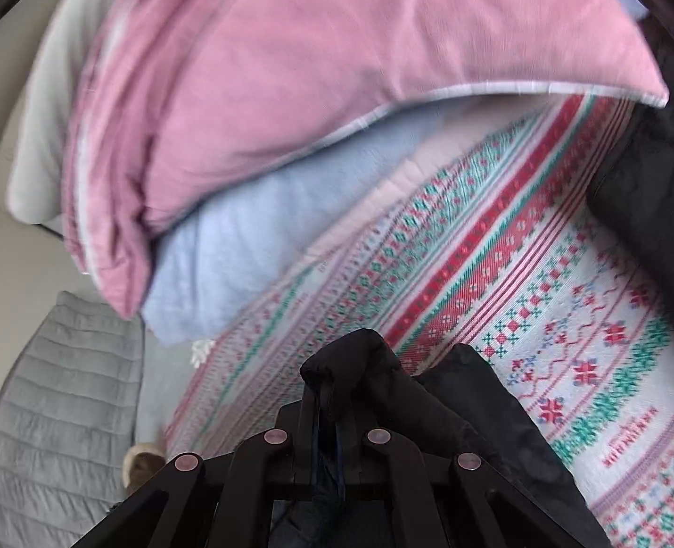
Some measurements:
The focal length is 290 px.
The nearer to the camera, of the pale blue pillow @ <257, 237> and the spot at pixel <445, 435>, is the spot at pixel <445, 435>.
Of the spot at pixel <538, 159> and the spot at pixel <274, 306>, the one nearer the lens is the spot at pixel <538, 159>.
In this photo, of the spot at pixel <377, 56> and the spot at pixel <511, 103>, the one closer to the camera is the spot at pixel <377, 56>.
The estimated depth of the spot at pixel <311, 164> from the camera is 0.23 meters.
